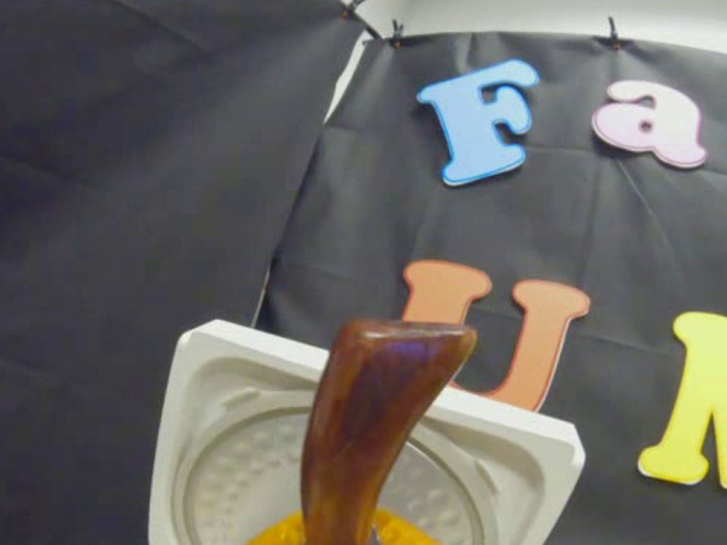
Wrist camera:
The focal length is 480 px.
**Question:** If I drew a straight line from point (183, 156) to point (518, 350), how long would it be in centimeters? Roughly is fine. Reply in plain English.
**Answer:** About 82 cm apart.

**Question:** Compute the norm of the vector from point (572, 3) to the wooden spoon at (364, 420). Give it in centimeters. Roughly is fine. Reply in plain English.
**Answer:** About 211 cm, straight-line.

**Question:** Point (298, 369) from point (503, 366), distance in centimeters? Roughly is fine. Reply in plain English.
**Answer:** approx 60 cm

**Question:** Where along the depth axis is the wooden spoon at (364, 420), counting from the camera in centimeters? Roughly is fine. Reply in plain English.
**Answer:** The depth is 9 cm.

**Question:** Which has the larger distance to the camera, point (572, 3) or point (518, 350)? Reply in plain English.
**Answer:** Point (572, 3) is more distant.

